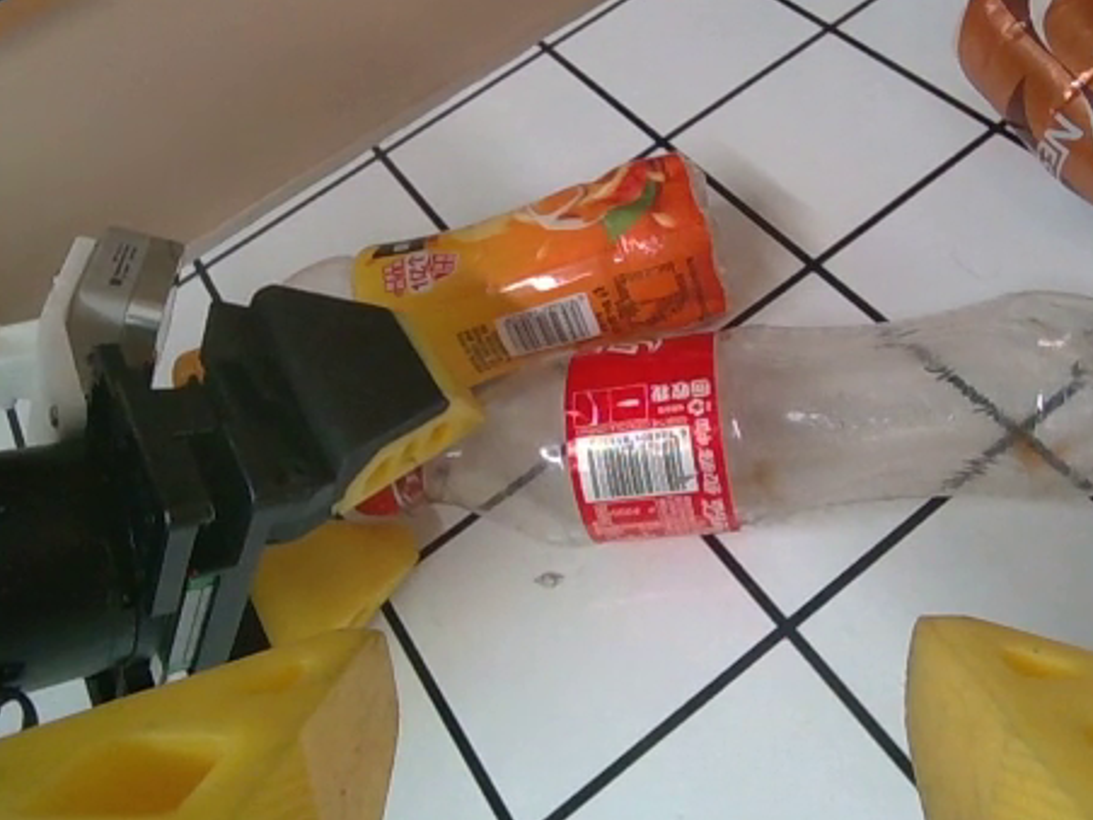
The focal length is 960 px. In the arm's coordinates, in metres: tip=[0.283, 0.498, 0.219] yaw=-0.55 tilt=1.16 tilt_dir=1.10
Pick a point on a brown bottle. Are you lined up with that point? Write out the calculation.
Brown bottle: at (1074, 64)
Going straight down, the gripper lands: below the image
Gap right in the image ≈ 0.130 m
Gap up in the image ≈ 0.245 m
Image right, in the arm's axes = (cos(yaw), sin(yaw)) = (cos(-0.55), sin(-0.55)) = (0.853, -0.523)
Image up, in the arm's axes = (-sin(yaw), cos(yaw)) = (0.523, 0.853)
Move = gap right * image right + gap up * image up = 0.130 * (0.853, -0.523) + 0.245 * (0.523, 0.853) = (0.239, 0.141) m
Goal = tip + move = (0.283, 0.498) + (0.239, 0.141) = (0.522, 0.639) m
Length of the move = sqrt(0.239^2 + 0.141^2) = 0.277 m
Lined up (within 0.02 m)? 0.277 >= 0.02, so no
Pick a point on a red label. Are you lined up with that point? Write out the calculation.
Red label: at (644, 426)
Going straight down, the gripper lands: below the image
Gap right in the image ≈ -0.025 m
Gap up in the image ≈ 0.119 m
Image right, in the arm's axes = (cos(yaw), sin(yaw)) = (cos(-0.55), sin(-0.55)) = (0.853, -0.523)
Image up, in the arm's axes = (-sin(yaw), cos(yaw)) = (0.523, 0.853)
Move = gap right * image right + gap up * image up = -0.025 * (0.853, -0.523) + 0.119 * (0.523, 0.853) = (0.041, 0.115) m
Goal = tip + move = (0.283, 0.498) + (0.041, 0.115) = (0.324, 0.613) m
Length of the move = sqrt(0.041^2 + 0.115^2) = 0.122 m
Lined up (within 0.02 m)? 0.122 >= 0.02, so no
